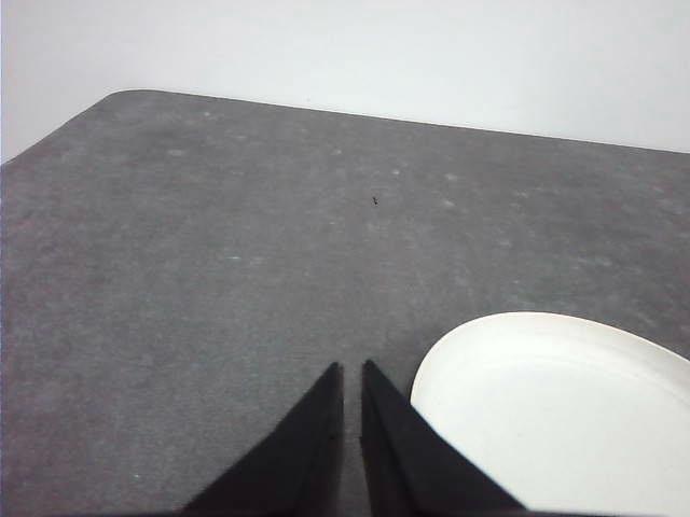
I want the one farther from the camera, the spot at (x=548, y=117) or the white plate at (x=560, y=415). Answer "unknown" if you can't see it.
the spot at (x=548, y=117)

Straight-line distance, the spot at (x=334, y=173) to the spot at (x=137, y=483)?
roughly 37.8 cm

From the spot at (x=349, y=363), how far is the spot at (x=81, y=25)?
roughly 60.9 cm

